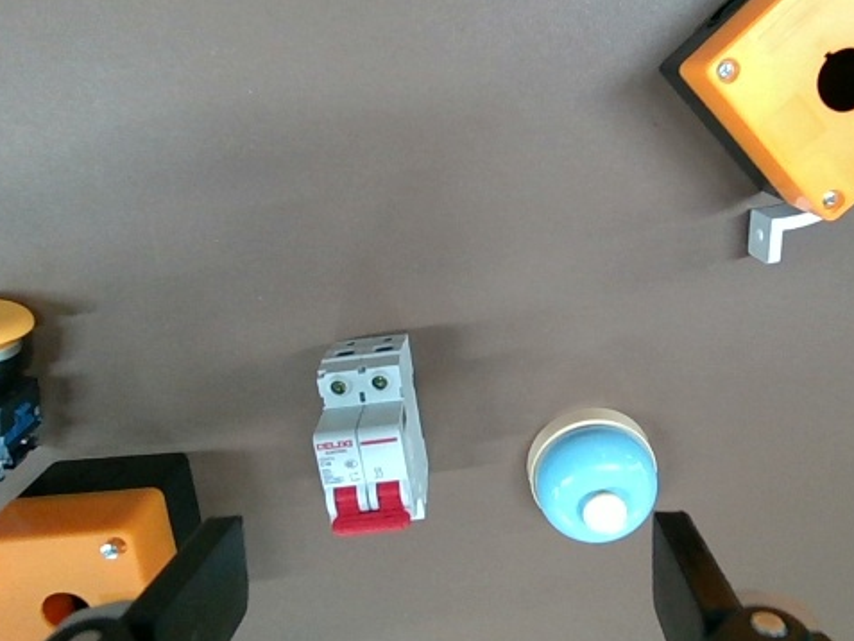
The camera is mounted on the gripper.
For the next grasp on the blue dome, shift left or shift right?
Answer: right
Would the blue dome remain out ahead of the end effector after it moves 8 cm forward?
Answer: Yes.
